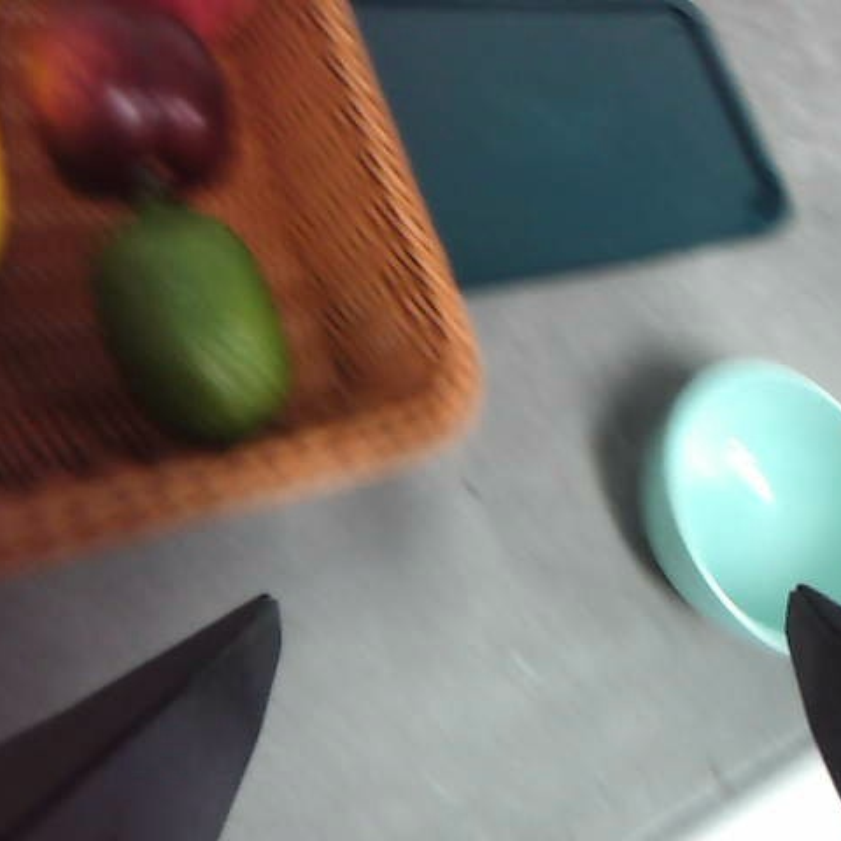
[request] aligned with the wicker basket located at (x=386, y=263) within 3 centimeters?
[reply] no
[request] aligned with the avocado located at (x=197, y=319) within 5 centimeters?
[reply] no
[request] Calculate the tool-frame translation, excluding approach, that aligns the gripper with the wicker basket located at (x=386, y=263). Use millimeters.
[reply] 58 millimeters to the left and 22 millimeters up
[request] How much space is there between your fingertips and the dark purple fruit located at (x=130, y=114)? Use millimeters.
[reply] 232 millimeters
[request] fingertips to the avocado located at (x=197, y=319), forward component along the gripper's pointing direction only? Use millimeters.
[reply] 136 millimeters
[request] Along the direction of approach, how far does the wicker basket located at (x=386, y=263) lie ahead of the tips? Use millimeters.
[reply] 196 millimeters
